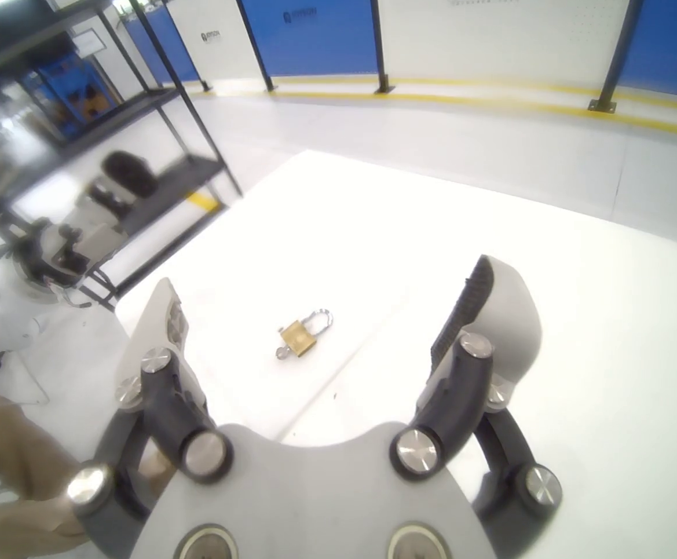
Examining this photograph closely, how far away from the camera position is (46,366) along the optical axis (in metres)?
1.224

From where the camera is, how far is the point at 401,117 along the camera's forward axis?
188.1cm

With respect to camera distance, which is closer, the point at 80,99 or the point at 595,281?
the point at 595,281

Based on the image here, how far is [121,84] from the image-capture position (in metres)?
3.009

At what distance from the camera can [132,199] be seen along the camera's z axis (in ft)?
0.929

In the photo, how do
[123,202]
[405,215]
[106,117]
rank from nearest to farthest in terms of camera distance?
[123,202] < [405,215] < [106,117]

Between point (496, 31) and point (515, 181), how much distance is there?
1.044m

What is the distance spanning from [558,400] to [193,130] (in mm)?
3202

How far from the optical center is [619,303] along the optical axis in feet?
1.107

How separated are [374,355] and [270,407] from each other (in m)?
0.148

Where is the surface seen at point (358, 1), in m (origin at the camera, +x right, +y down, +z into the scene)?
(0.152, -1.981, 1.794)

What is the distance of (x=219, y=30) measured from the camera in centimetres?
251.5

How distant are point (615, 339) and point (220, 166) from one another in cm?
133.9

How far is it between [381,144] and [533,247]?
1.588m

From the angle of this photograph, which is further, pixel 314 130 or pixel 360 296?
pixel 314 130

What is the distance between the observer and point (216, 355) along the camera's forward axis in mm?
411

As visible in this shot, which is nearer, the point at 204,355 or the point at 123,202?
the point at 123,202

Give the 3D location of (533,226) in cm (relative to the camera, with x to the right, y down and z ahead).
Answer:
(29.6, -8.2, 42.8)

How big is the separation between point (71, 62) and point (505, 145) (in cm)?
430.7

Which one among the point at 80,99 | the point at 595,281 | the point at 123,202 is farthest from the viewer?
the point at 80,99

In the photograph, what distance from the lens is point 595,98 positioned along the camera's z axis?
1.496m

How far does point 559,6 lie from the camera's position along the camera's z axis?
129.0cm

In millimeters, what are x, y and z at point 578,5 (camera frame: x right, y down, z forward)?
(1234, -1386, 1240)
